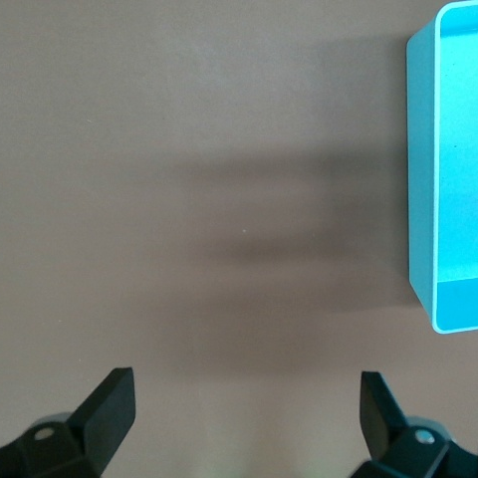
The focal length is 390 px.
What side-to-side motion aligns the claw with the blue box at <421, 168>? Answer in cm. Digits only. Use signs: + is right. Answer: +16.8
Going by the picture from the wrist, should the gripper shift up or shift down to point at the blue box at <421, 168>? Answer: up
